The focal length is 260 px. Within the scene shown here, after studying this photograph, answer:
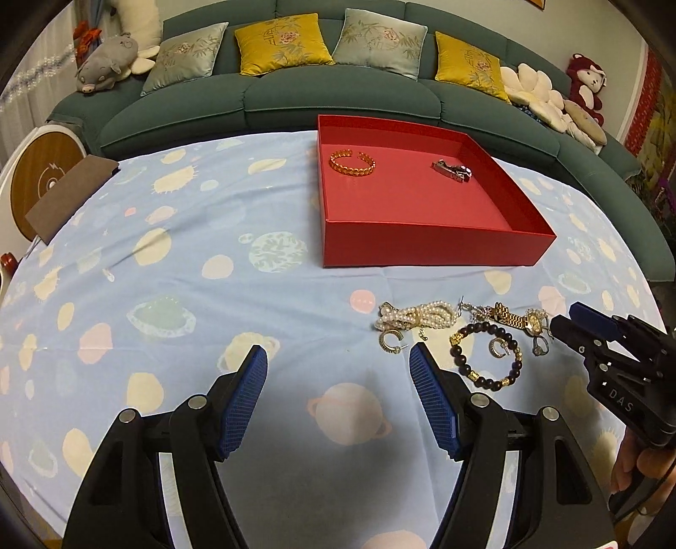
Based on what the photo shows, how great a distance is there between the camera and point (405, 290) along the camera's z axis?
8.08 inches

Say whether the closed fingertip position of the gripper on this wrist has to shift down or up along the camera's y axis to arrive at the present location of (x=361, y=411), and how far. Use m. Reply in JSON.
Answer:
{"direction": "down", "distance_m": 0.046}

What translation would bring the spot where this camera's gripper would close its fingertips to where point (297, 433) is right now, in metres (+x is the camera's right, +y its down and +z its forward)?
(-0.025, 0.057, 0.009)

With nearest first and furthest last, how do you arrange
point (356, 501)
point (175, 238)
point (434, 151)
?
point (356, 501)
point (175, 238)
point (434, 151)

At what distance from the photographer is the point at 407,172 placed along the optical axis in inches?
12.54

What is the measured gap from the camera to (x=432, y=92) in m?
0.791

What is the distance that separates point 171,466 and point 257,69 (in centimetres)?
126.9

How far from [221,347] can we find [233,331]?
0.049 ft

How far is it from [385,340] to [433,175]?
25.7 centimetres

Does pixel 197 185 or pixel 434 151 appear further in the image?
pixel 434 151

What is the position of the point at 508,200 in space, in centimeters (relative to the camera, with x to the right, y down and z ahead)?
(21.5, -10.6, 27.0)

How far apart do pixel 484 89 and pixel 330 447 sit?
1474 mm

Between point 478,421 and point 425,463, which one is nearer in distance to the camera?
point 478,421

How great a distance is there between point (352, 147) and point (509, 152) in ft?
3.039

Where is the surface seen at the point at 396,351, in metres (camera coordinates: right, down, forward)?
(0.040, 0.047, 0.177)

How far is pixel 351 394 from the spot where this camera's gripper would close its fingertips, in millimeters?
45

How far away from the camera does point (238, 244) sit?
8.87 inches

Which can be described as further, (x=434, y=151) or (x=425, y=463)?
(x=434, y=151)

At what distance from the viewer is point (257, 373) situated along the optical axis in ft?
0.349

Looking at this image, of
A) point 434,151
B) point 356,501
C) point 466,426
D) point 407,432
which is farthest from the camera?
point 434,151

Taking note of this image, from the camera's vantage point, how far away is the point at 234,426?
0.074 metres

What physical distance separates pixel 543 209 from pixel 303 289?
1.311ft

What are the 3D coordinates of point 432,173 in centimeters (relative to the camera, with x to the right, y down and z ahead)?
(13.0, -15.5, 32.7)

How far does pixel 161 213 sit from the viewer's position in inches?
9.66

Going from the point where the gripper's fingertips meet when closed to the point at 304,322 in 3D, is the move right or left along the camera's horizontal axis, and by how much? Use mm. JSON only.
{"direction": "left", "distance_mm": 25}

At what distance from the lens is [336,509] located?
0.369 feet

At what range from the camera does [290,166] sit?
30.6 cm
